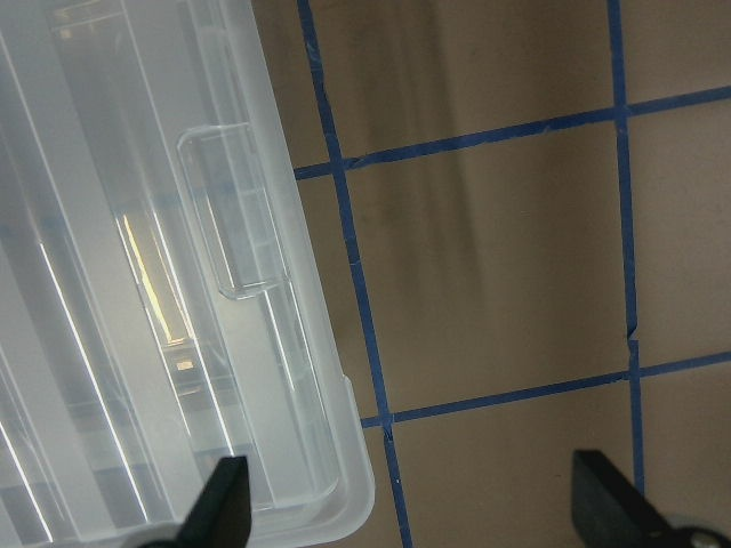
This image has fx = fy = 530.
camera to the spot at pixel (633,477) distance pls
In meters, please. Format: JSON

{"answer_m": 0.533}

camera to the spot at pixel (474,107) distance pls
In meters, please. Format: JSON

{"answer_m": 0.432}

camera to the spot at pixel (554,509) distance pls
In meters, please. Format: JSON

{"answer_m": 0.541}

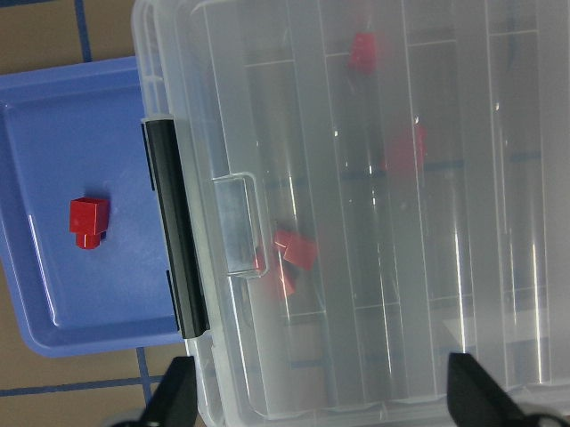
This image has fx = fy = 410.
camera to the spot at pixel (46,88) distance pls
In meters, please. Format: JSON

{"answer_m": 0.463}

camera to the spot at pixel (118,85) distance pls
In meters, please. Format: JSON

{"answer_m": 0.470}

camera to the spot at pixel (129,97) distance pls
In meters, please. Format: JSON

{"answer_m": 0.477}

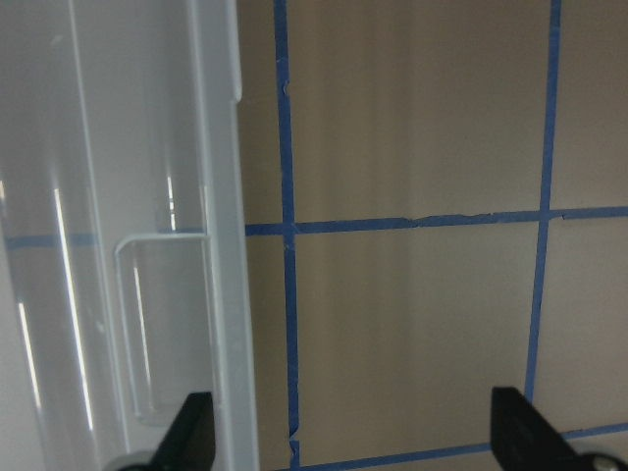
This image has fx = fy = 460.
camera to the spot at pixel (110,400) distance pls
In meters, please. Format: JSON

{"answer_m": 0.400}

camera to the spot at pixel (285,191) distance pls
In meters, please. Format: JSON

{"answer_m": 0.384}

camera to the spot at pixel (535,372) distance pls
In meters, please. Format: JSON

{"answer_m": 0.461}

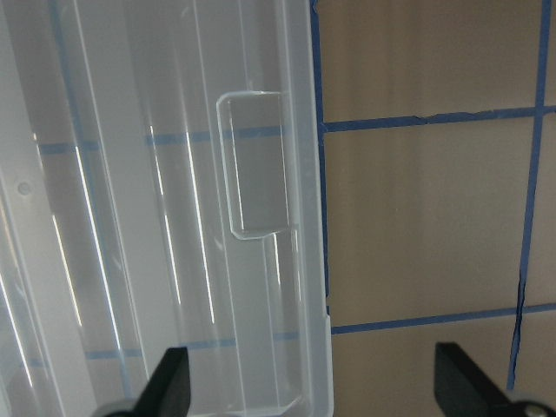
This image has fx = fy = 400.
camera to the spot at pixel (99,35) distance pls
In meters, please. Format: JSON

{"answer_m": 0.378}

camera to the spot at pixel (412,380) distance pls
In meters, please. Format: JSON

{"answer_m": 0.515}

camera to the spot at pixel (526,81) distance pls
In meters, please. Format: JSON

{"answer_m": 0.421}

